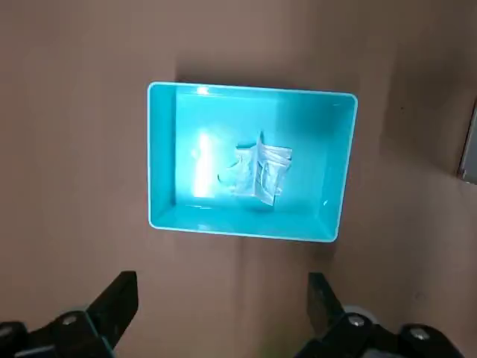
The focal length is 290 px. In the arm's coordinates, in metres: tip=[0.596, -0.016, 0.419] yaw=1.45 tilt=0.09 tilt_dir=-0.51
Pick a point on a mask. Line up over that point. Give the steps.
Mask: pixel (257, 171)
Going straight down, the gripper lands at: (246, 164)
Gap right in the image ≈ 0.022 m
Gap up in the image ≈ -0.014 m
Image right, in the arm's axes = (cos(yaw), sin(yaw)) = (cos(1.45), sin(1.45)) = (0.121, 0.993)
Image up, in the arm's axes = (-sin(yaw), cos(yaw)) = (-0.993, 0.121)
Move = gap right × image right + gap up × image up = 0.022 × (0.121, 0.993) + (-0.014) × (-0.993, 0.121) = (0.017, 0.020) m
Target = tip + move = (0.596, -0.016) + (0.017, 0.020) = (0.613, 0.004) m
Distance to move = √(0.017² + 0.020²) = 0.026 m
Already lined up (within 0.02 m)? 0.026 ≥ 0.02, so no
